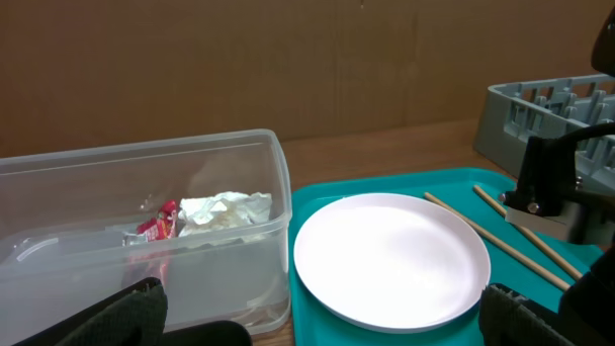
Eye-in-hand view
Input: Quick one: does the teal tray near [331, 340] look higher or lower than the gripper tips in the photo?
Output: The teal tray near [331, 340] is lower in the photo.
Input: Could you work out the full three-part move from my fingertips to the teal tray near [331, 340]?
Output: To get to the teal tray near [331, 340]: 0.6 centimetres to the right, 16.1 centimetres down and 11.0 centimetres forward.
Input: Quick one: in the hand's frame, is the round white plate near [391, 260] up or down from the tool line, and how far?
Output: The gripper's vertical error to the round white plate near [391, 260], expressed in its own frame, is 14.8 centimetres down.
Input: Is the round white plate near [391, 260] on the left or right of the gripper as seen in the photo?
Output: I'd say right.
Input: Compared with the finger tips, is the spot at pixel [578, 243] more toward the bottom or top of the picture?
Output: The spot at pixel [578, 243] is closer to the top edge than the finger tips.
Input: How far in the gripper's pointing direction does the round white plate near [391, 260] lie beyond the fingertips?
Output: I'd say 19.3 centimetres.
